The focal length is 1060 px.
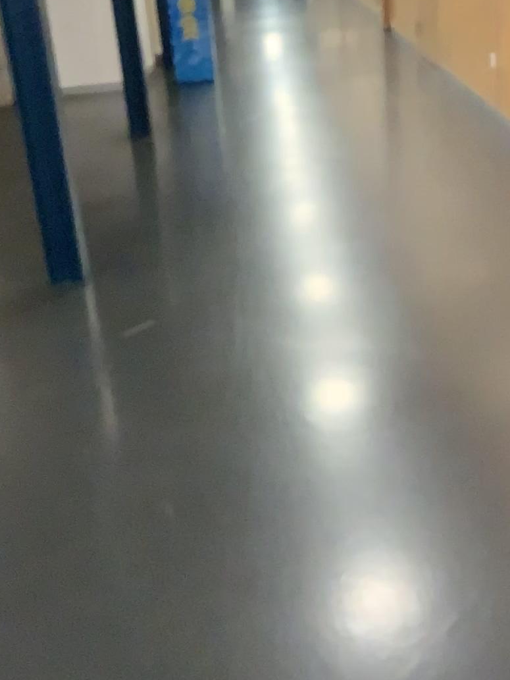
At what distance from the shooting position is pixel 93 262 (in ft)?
15.3

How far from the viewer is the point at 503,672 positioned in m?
2.03

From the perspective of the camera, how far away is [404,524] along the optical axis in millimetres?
2532

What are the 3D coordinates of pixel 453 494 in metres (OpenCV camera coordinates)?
(0.49, 0.38, 2.63)

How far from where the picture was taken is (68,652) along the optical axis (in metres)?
2.20

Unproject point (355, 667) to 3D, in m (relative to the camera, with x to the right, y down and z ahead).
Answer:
(0.19, 0.63, 2.08)

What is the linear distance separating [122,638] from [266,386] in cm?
123

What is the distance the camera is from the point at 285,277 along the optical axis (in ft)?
13.9

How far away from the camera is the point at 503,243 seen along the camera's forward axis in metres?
4.38

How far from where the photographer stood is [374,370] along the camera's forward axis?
3354 mm

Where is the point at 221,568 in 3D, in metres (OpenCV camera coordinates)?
(-0.08, 0.52, 2.43)

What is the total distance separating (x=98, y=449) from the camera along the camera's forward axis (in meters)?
3.02

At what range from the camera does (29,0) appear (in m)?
4.07
